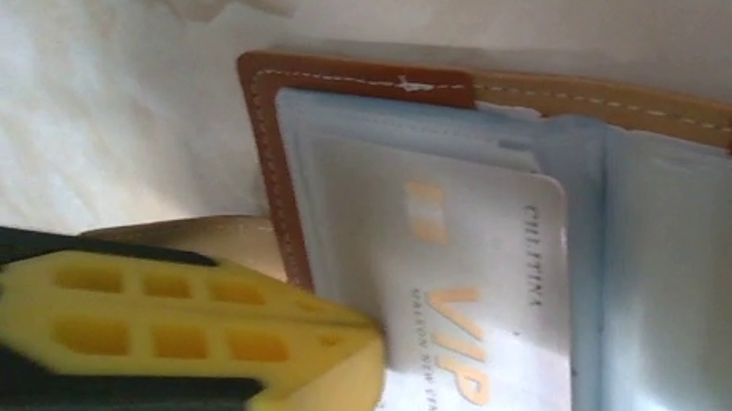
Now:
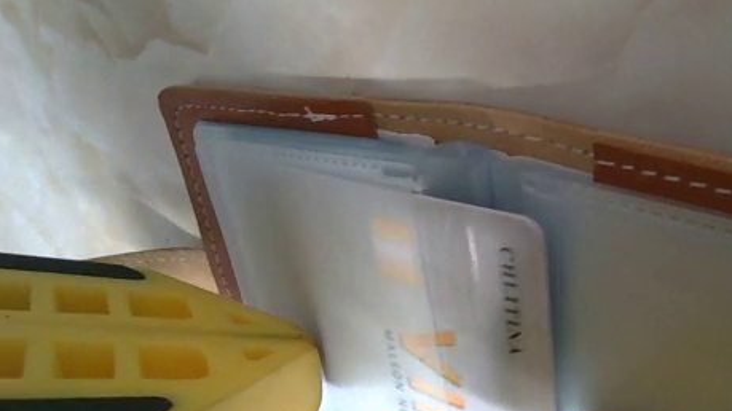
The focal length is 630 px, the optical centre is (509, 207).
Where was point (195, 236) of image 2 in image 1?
[257, 203]
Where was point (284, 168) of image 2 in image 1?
[376, 135]
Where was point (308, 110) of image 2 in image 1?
[403, 79]
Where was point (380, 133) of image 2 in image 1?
[479, 104]
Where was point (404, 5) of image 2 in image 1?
out of view
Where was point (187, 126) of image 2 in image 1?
[266, 92]
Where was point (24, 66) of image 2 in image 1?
[80, 25]
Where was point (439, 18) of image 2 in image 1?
out of view
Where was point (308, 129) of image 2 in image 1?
[401, 99]
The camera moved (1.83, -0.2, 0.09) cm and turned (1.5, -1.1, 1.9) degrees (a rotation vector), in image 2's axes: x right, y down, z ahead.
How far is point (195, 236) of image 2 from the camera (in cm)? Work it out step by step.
In image 1: (257, 203)
Lens distortion: small
Corrected for the turn = (257, 203) rotated by (-1.5, 1.1, -1.9) degrees = (271, 228)
Disparity in x = 271 - 195 = 76 px
Pixels from centre = 271 - 509 = -238 px
Depth = (focal length · move right - pixels from centre · move ahead) / disparity = (630 · 1.83 - (-238) · 0.09) / 76 = (1152.9 - (-21.42)) / 76 = 1174.32 / 76 = 15.5 cm
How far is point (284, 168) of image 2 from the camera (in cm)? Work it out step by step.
In image 1: (376, 135)
Lens distortion: small
Corrected for the turn = (376, 135) rotated by (-1.5, 1.1, -1.9) degrees = (387, 156)
Disparity in x = 387 - 284 = 103 px
Pixels from centre = 387 - 509 = -122 px
Depth = (focal length · move right - pixels from centre · move ahead) / disparity = (630 · 1.83 - (-122) · 0.09) / 103 = (1152.9 - (-10.98)) / 103 = 1163.88 / 103 = 11.3 cm
